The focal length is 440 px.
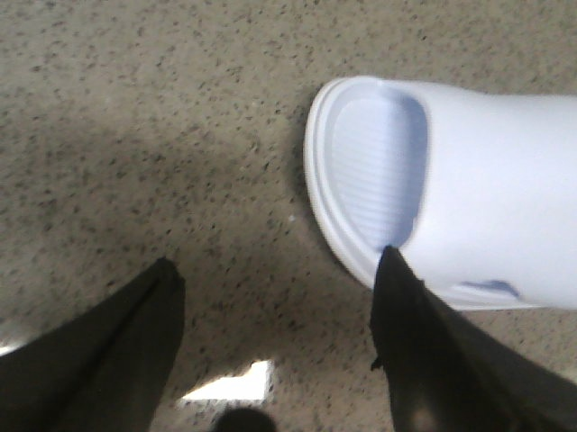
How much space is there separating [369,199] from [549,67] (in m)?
0.160

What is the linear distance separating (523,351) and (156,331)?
201mm

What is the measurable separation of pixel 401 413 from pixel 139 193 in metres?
0.135

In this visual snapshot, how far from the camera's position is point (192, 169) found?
0.643 ft

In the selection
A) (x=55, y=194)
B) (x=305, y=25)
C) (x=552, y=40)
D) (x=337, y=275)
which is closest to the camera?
(x=55, y=194)

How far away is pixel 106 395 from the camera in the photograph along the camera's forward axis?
75mm

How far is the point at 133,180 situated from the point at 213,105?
0.050 m

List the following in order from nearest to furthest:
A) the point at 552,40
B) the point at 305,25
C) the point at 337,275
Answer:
the point at 337,275
the point at 305,25
the point at 552,40

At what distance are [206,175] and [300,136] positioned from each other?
1.96 inches

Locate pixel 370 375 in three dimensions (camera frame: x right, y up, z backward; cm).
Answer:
(3.7, -8.1, -20.0)

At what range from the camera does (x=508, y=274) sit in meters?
0.186

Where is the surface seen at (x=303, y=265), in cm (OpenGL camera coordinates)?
(0.6, -3.2, -20.2)

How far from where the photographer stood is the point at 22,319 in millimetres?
167

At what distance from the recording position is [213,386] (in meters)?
0.181

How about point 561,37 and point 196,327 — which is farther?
point 561,37

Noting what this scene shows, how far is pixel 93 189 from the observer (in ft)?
0.601

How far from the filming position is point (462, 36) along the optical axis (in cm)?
25.4

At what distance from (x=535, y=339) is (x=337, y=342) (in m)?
0.108

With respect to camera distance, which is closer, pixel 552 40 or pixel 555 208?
pixel 555 208

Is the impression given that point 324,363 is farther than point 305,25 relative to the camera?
No

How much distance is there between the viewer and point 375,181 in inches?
7.89

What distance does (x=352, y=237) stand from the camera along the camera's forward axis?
7.34 inches

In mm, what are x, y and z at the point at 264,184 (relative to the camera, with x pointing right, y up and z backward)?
(-11, 5, -204)
